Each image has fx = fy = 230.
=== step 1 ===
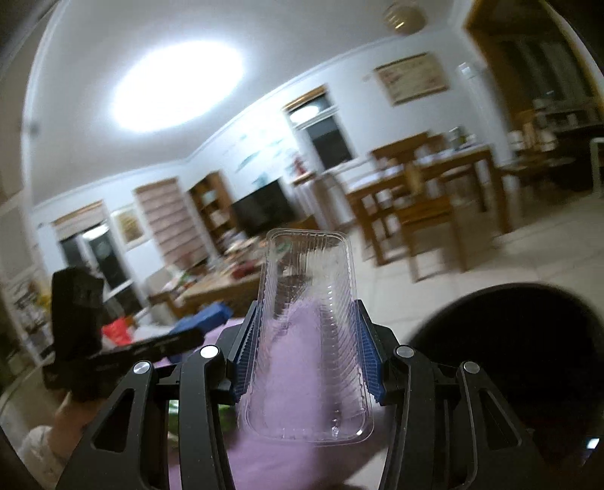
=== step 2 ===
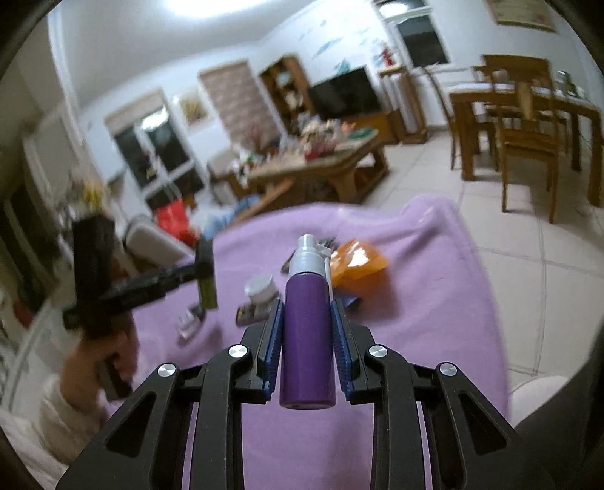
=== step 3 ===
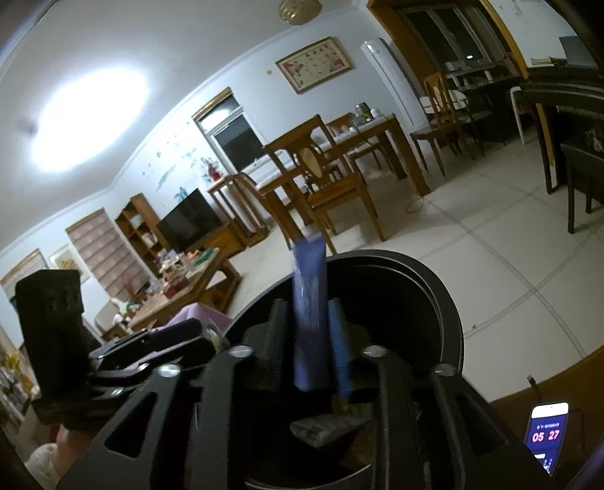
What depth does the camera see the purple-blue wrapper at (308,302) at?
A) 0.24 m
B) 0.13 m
B
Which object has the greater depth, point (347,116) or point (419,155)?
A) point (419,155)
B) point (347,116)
B
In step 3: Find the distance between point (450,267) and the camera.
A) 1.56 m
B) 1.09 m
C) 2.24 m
B
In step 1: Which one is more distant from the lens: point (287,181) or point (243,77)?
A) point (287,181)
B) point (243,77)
A
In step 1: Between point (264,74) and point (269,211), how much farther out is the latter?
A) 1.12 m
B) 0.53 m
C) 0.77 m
A
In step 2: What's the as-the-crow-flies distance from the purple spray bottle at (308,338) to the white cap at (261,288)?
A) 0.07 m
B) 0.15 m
B
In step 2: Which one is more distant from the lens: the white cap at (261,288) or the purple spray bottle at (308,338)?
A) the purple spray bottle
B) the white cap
B
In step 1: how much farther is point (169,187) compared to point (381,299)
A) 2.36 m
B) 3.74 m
A
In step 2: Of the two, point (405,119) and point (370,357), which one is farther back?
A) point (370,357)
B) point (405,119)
B
